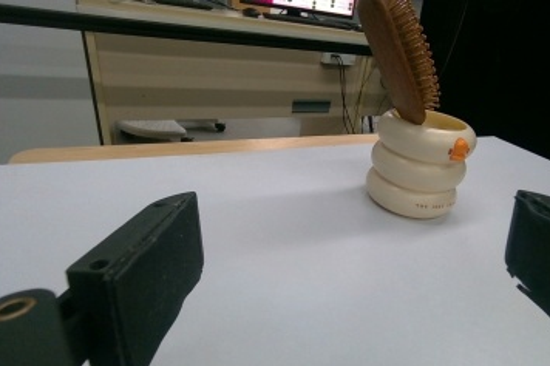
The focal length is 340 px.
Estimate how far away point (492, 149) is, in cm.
63.7
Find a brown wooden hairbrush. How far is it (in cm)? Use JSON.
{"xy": [393, 28], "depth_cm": 27.3}
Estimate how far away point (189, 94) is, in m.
1.387
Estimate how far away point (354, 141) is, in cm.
61.9
